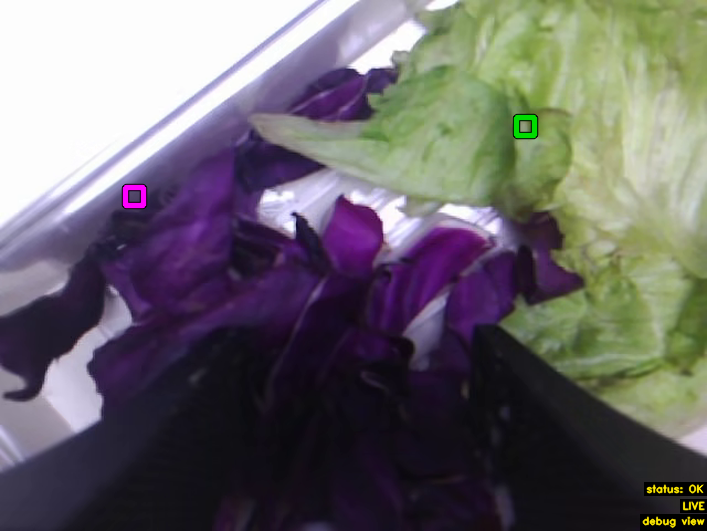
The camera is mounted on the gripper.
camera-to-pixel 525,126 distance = 114 millimeters.
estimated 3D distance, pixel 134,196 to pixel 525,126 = 84 millimeters.
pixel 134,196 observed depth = 116 millimeters.
